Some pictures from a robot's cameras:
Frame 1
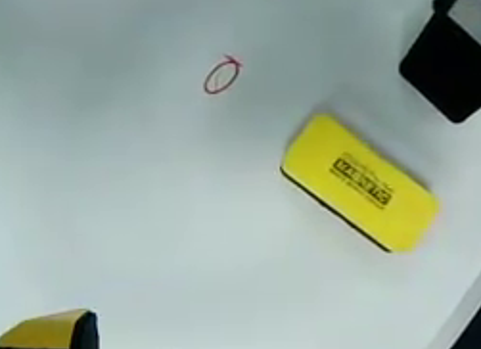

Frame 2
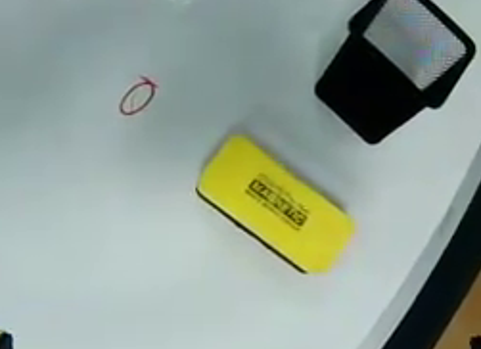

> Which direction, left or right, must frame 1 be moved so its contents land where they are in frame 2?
left
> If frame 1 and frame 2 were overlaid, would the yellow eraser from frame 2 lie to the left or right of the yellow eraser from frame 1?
left
